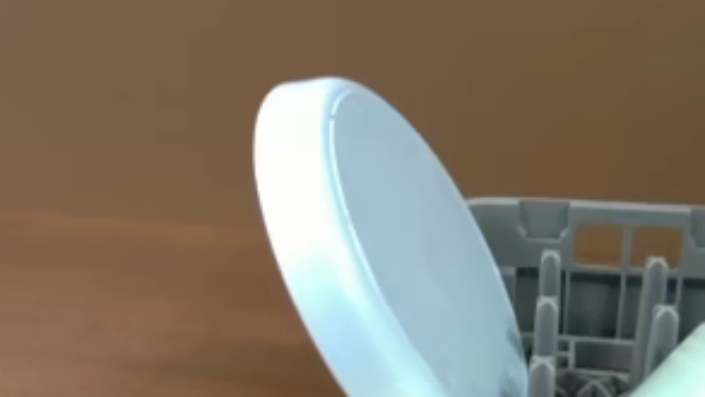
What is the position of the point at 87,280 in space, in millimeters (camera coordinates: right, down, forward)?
(-205, 65, 623)

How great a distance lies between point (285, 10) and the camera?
635 millimetres

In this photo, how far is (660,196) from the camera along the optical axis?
589 mm

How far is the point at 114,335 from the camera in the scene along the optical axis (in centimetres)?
53.5

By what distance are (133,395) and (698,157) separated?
430mm

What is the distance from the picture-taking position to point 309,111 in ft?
0.96

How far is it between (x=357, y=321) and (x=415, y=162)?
0.442ft

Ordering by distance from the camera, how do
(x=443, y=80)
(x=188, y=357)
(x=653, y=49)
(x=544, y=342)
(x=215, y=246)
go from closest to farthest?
(x=544, y=342), (x=188, y=357), (x=653, y=49), (x=443, y=80), (x=215, y=246)

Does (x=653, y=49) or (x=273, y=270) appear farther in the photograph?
(x=273, y=270)

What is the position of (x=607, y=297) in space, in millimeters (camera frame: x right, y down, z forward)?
(151, 58, 449)

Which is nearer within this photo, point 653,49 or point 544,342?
point 544,342

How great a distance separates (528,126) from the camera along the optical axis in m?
0.60

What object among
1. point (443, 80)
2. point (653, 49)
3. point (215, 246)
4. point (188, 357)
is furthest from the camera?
point (215, 246)

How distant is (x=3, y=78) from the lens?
0.74 meters

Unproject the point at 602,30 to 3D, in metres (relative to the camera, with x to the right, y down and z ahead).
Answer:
(0.181, -0.120, 0.564)

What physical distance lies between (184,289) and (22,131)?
269 millimetres

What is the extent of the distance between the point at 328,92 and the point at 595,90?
33.3cm

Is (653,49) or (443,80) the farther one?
(443,80)

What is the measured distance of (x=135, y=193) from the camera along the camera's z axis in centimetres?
73.8

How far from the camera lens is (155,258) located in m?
0.66

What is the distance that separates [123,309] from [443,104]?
0.940ft

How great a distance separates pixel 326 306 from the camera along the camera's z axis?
0.796ft

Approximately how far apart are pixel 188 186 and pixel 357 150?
0.44 m
